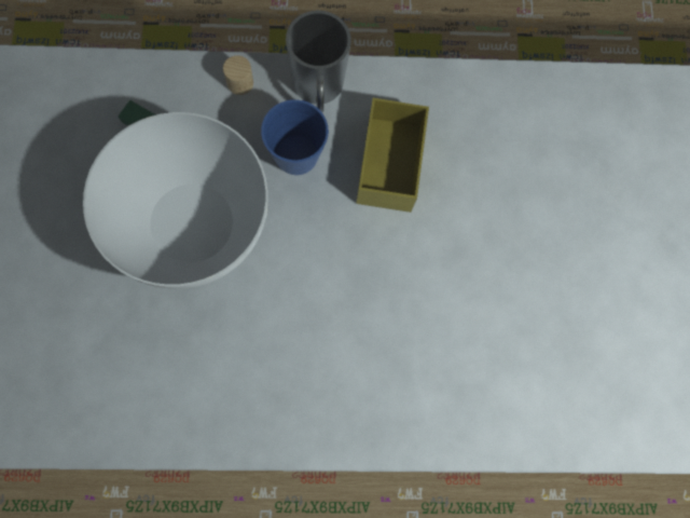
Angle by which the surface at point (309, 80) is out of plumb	3°
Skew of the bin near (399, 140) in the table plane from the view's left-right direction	81°
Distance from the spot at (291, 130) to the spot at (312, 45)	126 mm
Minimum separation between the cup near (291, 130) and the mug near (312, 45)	10 mm
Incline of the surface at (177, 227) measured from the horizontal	0°
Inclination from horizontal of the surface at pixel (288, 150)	0°
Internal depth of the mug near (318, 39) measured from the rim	111 mm
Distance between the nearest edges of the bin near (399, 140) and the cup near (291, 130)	54 mm
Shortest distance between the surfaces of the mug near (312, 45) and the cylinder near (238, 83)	55 mm
